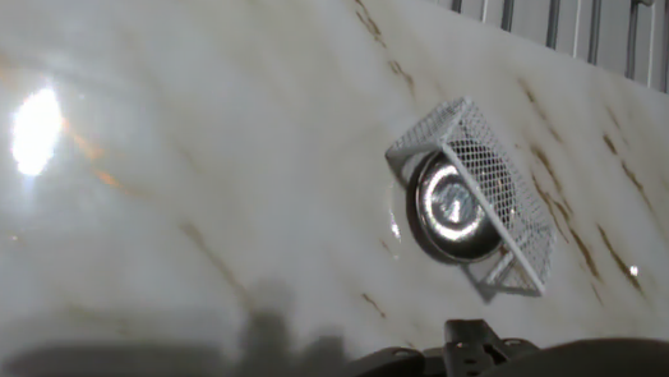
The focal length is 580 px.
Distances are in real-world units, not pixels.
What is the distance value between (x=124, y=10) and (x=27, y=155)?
3.37 inches

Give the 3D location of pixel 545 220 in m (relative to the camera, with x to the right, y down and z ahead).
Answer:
(0.148, 0.022, 0.397)

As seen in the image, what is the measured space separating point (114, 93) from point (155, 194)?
53mm

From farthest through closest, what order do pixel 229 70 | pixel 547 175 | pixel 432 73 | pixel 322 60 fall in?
pixel 547 175, pixel 432 73, pixel 322 60, pixel 229 70

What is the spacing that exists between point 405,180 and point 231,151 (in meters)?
0.113

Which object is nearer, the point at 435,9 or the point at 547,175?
the point at 435,9

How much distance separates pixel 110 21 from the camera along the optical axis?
29.7 cm

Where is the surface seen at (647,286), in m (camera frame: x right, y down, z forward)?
(0.256, 0.080, 0.459)

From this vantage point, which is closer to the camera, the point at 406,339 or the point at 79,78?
the point at 79,78

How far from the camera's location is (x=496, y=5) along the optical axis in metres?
0.413

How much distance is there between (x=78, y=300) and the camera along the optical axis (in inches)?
10.99

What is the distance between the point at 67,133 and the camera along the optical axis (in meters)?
0.284

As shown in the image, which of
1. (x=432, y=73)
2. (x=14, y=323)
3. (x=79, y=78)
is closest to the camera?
(x=14, y=323)

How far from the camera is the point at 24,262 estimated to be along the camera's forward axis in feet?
0.890

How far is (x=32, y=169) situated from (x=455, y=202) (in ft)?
0.790

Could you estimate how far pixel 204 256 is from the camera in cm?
30.7

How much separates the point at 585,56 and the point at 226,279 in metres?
0.329

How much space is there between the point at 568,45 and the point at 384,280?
9.57 inches

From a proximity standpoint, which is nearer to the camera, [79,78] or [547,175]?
[79,78]

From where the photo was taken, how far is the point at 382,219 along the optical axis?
355 mm

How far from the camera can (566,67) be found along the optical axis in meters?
0.438

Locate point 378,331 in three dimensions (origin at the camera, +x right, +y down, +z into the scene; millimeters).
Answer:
(27, 87, 347)

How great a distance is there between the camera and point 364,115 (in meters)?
0.356
